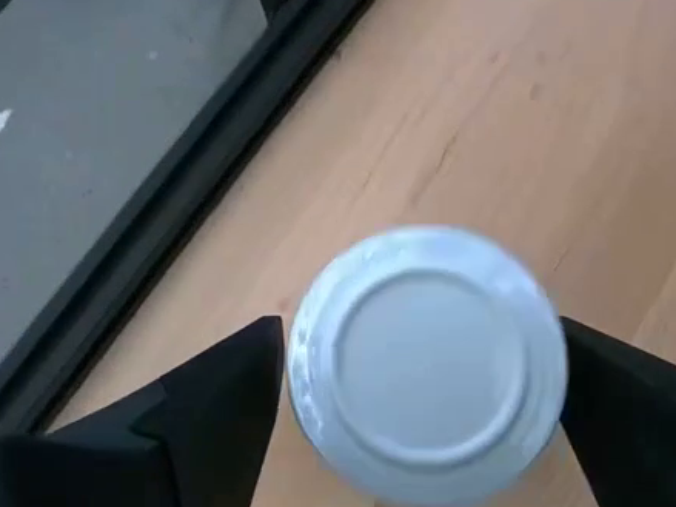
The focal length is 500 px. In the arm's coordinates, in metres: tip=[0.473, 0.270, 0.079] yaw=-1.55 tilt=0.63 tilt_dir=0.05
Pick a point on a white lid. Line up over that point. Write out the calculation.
White lid: at (427, 361)
Where the gripper would land: (412, 346)
Offset right in the picture ≈ 0.000 m
Offset up in the picture ≈ -0.006 m
Picture right, in the arm's axes = (cos(yaw), sin(yaw)) = (cos(-1.55), sin(-1.55)) = (0.021, -1.000)
Picture up, in the arm's axes = (-sin(yaw), cos(yaw)) = (1.000, 0.021)
Move = offset right × picture right + offset up × picture up = 0.000 × (0.021, -1.000) + (-0.006) × (1.000, 0.021) = (-0.006, 0.000) m
Target = tip + move = (0.473, 0.270) + (-0.006, 0.000) = (0.467, 0.270) m
Distance to move = √((-0.006)² + 0.000²) = 0.006 m
Lined up to begin with (within 0.02 m)? 0.006 < 0.02, so yes
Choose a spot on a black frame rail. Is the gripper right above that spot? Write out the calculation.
Black frame rail: at (177, 208)
Where the gripper would land: (412, 346)
Offset right in the picture ≈ -0.078 m
Offset up in the picture ≈ 0.054 m
Picture right, in the arm's axes = (cos(yaw), sin(yaw)) = (cos(-1.55), sin(-1.55)) = (0.021, -1.000)
Picture up, in the arm's axes = (-sin(yaw), cos(yaw)) = (1.000, 0.021)
Move = offset right × picture right + offset up × picture up = -0.078 × (0.021, -1.000) + 0.054 × (1.000, 0.021) = (0.052, 0.079) m
Target = tip + move = (0.473, 0.270) + (0.052, 0.079) = (0.525, 0.349) m
Distance to move = √(0.052² + 0.079²) = 0.095 m
Lined up (within 0.02 m)? 0.095 ≥ 0.02, so no
